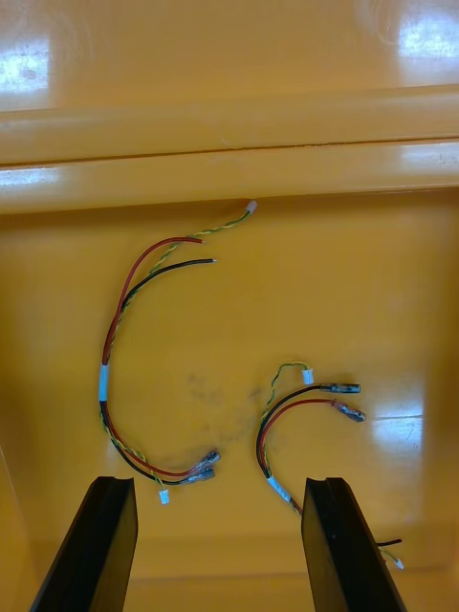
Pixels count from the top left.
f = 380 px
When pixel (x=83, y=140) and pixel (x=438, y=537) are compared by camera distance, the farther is pixel (x=438, y=537).
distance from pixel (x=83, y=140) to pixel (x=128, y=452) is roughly 0.186 m
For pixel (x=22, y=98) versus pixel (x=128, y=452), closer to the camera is pixel (x=22, y=98).
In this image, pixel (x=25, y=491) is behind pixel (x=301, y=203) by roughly 0.057 m.
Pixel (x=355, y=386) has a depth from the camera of 0.218 m.
